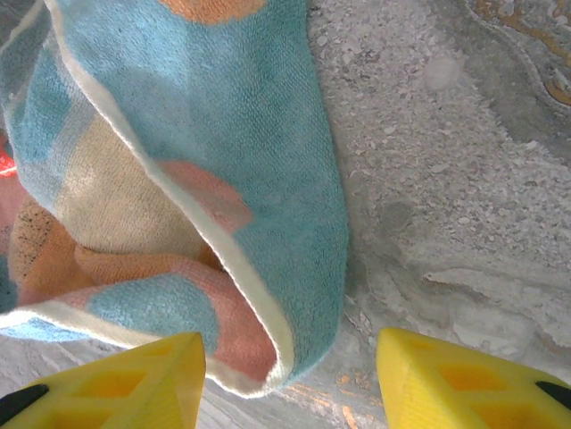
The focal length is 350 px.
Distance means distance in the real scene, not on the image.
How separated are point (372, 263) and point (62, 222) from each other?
12.6 cm

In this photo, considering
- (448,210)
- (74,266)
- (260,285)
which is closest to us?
(260,285)

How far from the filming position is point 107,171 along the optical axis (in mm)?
133

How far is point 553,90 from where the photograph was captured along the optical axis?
0.378 feet

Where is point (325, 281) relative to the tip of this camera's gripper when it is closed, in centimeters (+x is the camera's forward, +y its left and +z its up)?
(2.9, -1.2, 1.2)

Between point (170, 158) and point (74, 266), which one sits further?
point (74, 266)

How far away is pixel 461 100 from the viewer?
124 millimetres

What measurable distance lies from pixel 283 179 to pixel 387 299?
0.06 metres

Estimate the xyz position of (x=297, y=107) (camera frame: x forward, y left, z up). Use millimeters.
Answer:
(134, -4, 41)

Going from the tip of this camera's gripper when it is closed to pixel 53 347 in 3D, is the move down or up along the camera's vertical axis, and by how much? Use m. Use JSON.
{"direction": "down", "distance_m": 0.033}

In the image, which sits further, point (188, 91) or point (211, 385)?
point (211, 385)

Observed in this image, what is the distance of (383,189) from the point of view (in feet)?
0.43

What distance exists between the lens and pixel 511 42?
0.12m

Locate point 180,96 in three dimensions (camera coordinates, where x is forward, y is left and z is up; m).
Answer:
(0.122, 0.037, 0.042)

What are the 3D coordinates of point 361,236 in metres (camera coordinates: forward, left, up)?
(0.134, -0.029, -0.008)

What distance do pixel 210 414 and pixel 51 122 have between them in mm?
138

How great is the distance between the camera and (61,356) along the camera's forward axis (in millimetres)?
178

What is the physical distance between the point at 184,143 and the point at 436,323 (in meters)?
0.11

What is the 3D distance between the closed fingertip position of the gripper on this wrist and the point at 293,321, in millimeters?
14

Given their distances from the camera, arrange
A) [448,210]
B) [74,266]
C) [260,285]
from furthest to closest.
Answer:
[74,266]
[448,210]
[260,285]

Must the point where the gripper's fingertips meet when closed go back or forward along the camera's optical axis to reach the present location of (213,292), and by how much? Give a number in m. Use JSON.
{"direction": "forward", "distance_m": 0.023}

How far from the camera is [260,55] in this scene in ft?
0.41

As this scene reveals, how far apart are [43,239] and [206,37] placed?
0.12 meters

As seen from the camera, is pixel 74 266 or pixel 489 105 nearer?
pixel 489 105

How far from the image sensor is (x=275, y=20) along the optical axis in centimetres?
12.7

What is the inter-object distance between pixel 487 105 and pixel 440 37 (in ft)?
0.10

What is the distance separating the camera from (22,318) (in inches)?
4.57
